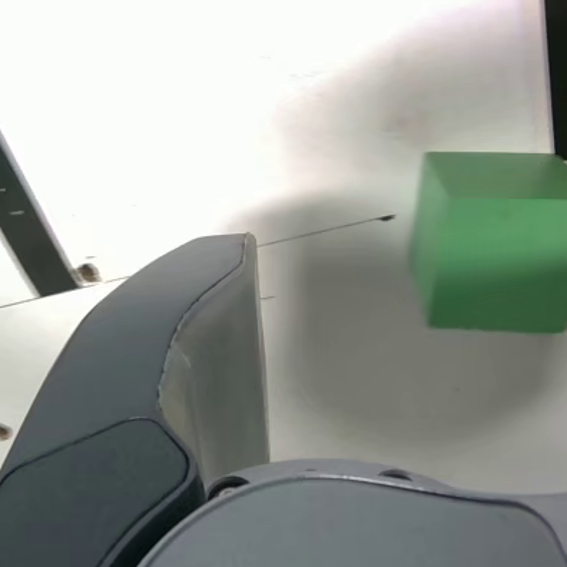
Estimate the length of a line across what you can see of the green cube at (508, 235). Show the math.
Actual span ≈ 5.3 cm
Edge pixels: (503, 329), (514, 153)
Span in the image = √((514 - 503)² + (329 - 153)²) = 176 px
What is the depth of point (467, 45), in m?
0.158
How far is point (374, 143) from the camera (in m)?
0.175
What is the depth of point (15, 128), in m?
0.187
